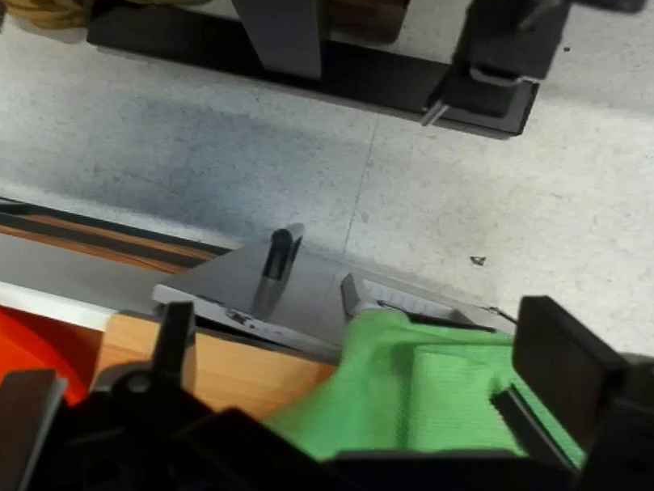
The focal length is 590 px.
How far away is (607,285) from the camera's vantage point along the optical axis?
0.890 metres

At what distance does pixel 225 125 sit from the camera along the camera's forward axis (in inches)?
35.78

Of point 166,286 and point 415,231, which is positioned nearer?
point 166,286

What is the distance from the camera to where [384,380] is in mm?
298

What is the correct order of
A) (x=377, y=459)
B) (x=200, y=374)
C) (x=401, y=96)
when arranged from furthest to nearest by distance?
1. (x=401, y=96)
2. (x=200, y=374)
3. (x=377, y=459)

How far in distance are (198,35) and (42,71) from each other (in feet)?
0.897

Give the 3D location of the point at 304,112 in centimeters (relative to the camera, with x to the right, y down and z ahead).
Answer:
(-3.6, -20.1, 90.1)

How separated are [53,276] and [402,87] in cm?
61.3

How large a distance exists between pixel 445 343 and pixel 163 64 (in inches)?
29.24

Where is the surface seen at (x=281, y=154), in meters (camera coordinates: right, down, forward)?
(-0.070, -0.140, 0.908)

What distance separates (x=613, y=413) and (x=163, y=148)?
88.9 cm

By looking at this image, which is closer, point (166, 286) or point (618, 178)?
point (166, 286)

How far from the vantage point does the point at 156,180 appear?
0.921 meters

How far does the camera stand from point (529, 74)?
195 millimetres

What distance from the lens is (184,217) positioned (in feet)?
3.032

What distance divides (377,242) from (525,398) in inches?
23.30

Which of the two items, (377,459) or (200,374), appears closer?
(377,459)

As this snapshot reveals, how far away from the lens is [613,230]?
884 mm

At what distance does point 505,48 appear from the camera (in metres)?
0.192

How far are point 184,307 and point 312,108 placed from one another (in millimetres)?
786

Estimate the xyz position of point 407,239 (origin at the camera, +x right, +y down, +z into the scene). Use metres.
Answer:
(0.119, -0.008, 0.907)

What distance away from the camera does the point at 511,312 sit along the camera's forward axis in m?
0.902

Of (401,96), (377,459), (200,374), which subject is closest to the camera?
(377,459)
